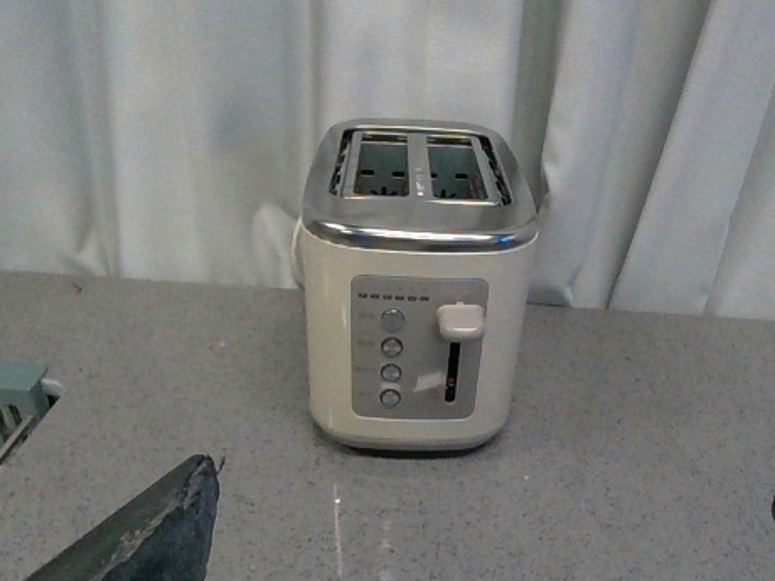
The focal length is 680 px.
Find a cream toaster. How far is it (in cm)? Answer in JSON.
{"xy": [415, 238], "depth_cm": 39.5}
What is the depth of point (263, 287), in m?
0.713
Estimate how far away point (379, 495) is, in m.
0.468
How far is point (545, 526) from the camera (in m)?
0.454
